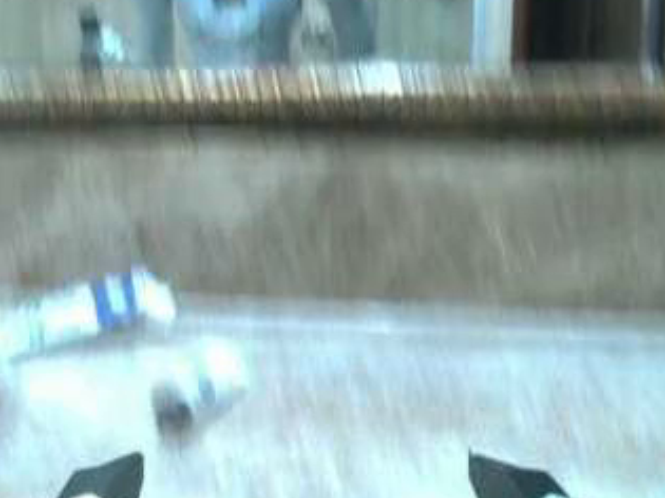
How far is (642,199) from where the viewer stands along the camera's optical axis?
0.670m

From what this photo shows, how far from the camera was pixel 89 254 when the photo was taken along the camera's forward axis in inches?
27.44

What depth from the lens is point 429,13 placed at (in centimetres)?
62.9

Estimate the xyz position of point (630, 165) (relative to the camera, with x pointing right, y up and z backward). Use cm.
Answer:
(27.4, 5.8, -66.3)

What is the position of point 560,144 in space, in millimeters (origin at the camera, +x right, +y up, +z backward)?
(210, 73, -661)

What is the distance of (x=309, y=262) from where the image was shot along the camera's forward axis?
27.08 inches

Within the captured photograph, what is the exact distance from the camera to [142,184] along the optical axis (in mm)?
687

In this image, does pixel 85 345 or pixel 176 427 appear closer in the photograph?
pixel 176 427

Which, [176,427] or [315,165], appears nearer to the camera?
[176,427]

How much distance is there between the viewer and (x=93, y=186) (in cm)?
68.9

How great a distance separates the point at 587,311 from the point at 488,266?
0.313 feet

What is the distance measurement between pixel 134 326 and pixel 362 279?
22.5cm

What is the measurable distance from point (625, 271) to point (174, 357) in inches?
16.89

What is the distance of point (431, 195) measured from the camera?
677 millimetres

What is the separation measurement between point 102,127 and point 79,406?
0.957 feet

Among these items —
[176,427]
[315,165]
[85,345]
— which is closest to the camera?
[176,427]

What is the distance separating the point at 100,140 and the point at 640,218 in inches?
20.84

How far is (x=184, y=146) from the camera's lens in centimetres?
68.1

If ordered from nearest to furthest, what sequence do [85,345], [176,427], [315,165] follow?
[176,427] → [85,345] → [315,165]

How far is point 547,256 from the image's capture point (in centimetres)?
67.9

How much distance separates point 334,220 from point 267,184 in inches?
2.84

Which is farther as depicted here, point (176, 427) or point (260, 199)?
point (260, 199)

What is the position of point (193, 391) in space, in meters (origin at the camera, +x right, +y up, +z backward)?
(-0.099, -0.075, -0.474)
